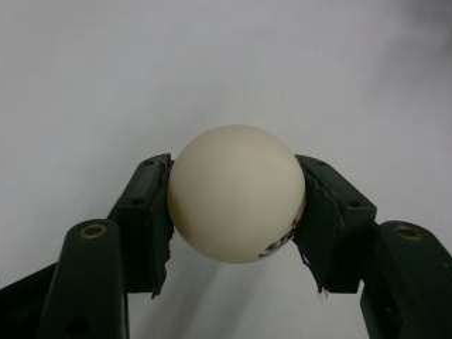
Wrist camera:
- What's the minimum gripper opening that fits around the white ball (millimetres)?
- 33 mm
